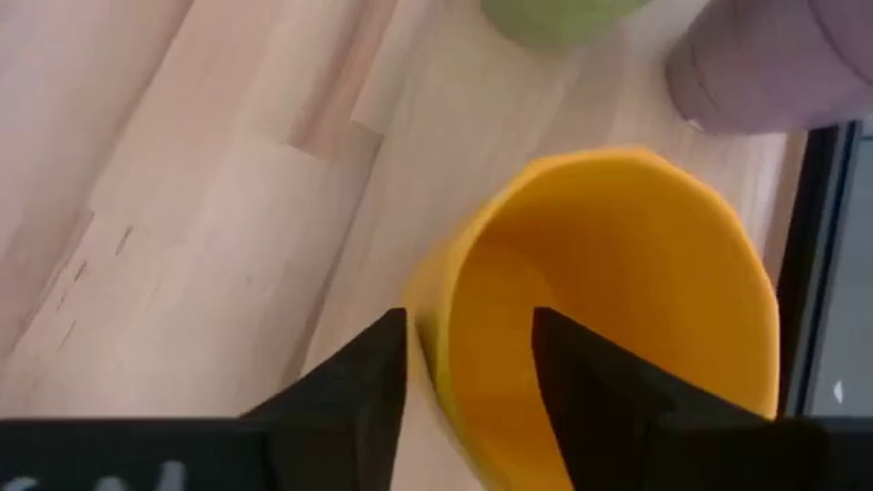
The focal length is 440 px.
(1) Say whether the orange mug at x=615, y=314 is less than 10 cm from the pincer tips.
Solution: Yes.
